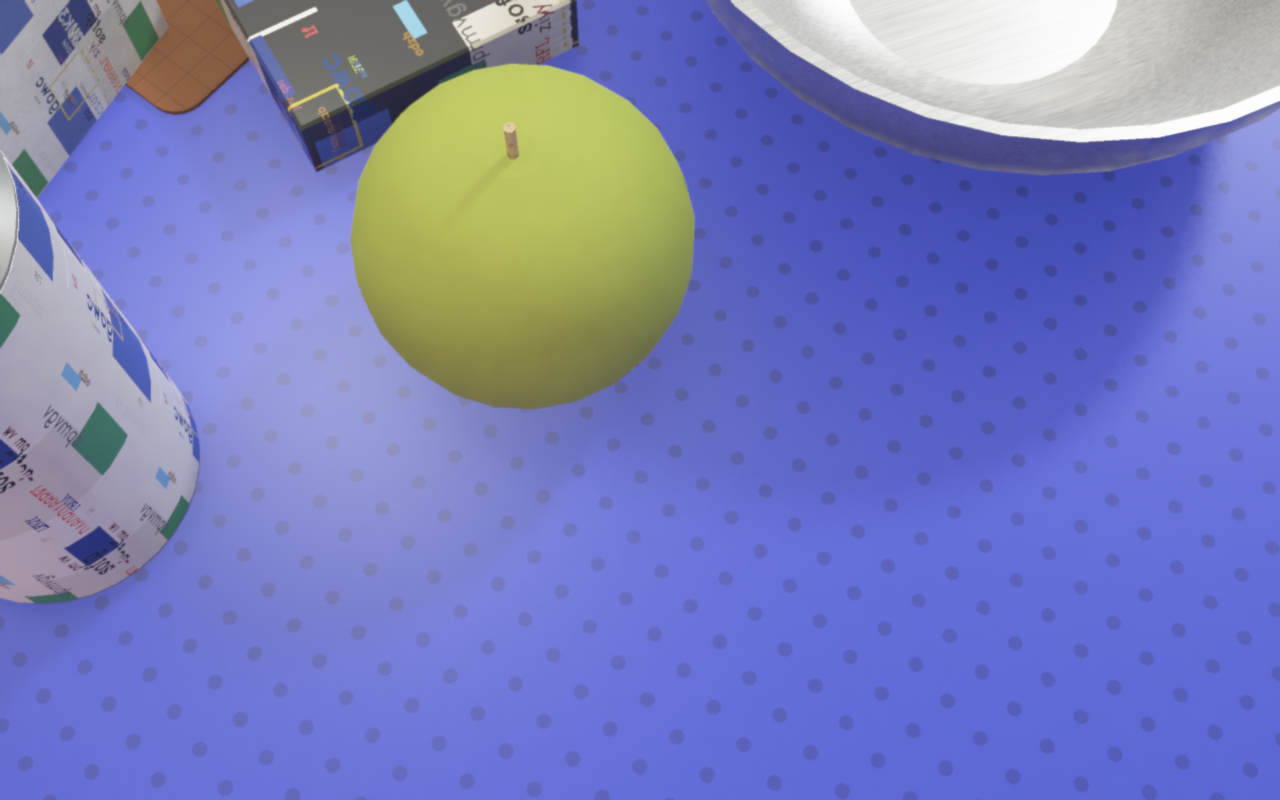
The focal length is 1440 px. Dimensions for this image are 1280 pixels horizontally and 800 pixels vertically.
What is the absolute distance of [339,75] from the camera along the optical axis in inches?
14.48

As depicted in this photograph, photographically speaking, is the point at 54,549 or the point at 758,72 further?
the point at 758,72

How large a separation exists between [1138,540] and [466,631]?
162 mm

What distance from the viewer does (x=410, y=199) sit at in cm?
30.4

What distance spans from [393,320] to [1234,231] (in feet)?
0.73

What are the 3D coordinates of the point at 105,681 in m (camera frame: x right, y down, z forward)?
(-0.123, 0.065, 0.332)

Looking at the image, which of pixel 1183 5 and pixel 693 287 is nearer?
pixel 693 287

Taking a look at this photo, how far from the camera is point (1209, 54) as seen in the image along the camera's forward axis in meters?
0.38

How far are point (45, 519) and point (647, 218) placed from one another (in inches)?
5.45

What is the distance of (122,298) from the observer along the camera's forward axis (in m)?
0.37

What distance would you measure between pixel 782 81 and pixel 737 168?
0.04 meters

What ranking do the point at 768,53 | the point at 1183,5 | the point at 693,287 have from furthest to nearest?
1. the point at 1183,5
2. the point at 693,287
3. the point at 768,53

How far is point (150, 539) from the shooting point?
332 mm

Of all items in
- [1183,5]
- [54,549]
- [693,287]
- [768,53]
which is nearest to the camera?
[54,549]

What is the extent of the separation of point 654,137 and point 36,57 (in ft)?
0.51

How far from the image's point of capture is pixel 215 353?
0.36m

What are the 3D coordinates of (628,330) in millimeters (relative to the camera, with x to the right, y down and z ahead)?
(-3, -15, 314)

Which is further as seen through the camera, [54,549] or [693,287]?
[693,287]

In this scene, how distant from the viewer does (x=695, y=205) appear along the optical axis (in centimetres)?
38.1

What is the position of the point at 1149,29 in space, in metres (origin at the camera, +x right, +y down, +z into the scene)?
(0.140, -0.102, 0.396)

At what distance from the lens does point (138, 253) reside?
0.37 metres

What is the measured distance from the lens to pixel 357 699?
1.086 feet

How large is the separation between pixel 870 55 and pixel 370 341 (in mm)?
156
